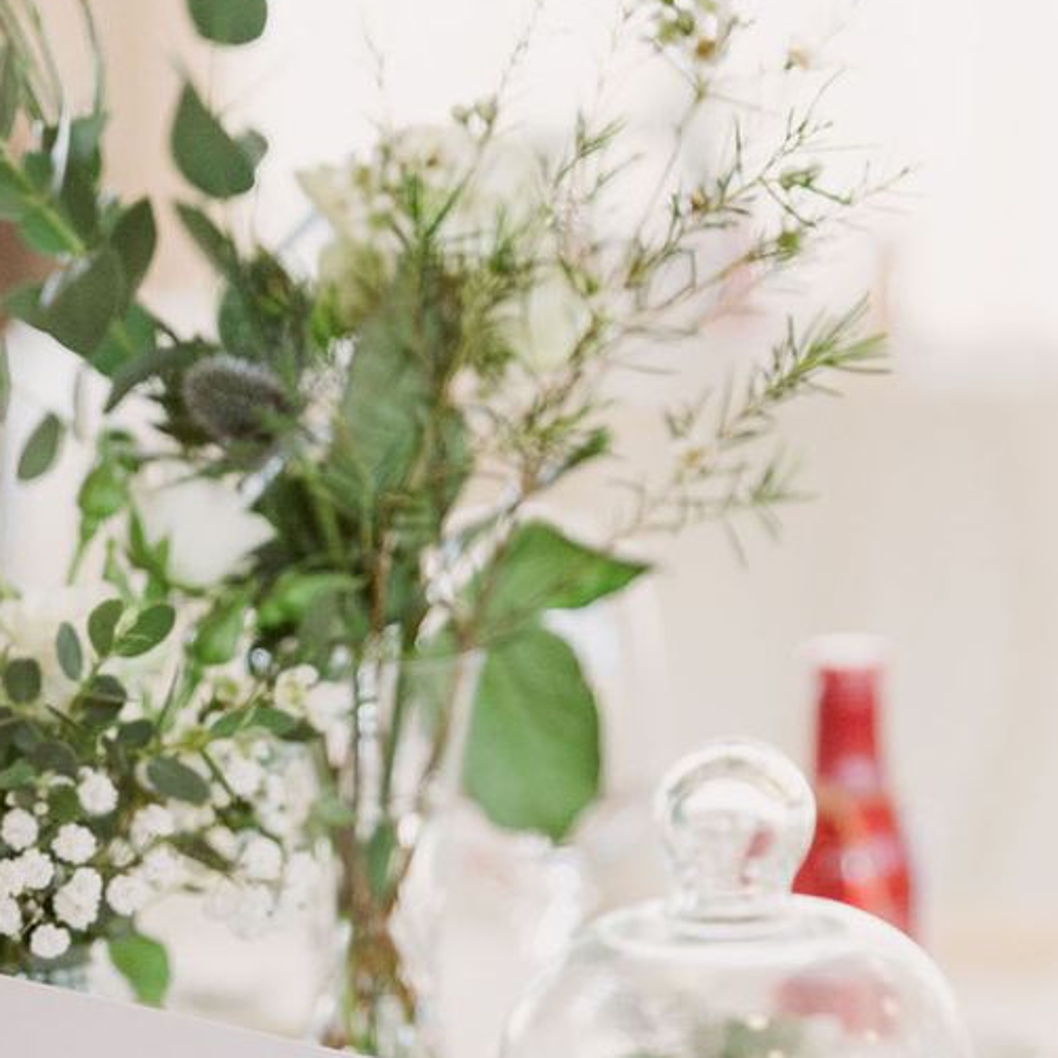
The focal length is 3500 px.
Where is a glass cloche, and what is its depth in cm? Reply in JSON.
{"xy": [762, 1023], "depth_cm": 76.6}
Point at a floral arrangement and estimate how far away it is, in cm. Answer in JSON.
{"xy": [22, 766], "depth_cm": 74.1}
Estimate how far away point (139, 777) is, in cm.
76.4
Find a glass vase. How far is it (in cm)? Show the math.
Location: (394, 844)
Edges: (373, 1054), (411, 655)
Span in pixels = √((411 − 373)² + (1054 − 655)²) = 401 px
Physical span ≈ 9.9 cm
Depth = focal length × physical span ÷ span in pixels = 3500 × 9.9 ÷ 401 = 86.4 cm
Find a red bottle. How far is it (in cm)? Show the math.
Location: (855, 789)
Edges: (840, 636), (865, 909)
Span in pixels = √((865 − 840)² + (909 − 636)²) = 274 px
Physical span ≈ 8.2 cm
Depth = focal length × physical span ÷ span in pixels = 3500 × 8.2 ÷ 274 = 104.7 cm
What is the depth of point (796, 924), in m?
0.783
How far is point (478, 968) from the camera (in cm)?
114.9
